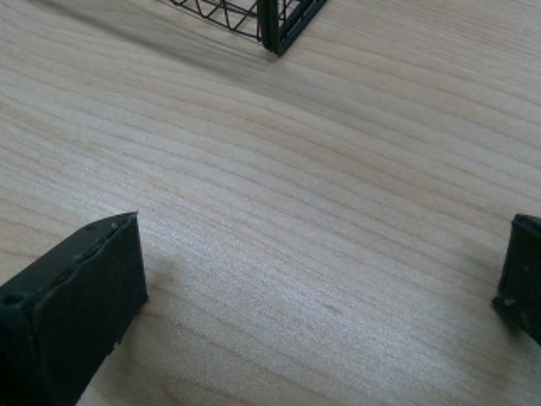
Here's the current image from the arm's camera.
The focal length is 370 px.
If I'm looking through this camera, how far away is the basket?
roughly 6.1 inches
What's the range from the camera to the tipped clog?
not in view
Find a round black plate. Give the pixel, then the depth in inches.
no round black plate visible
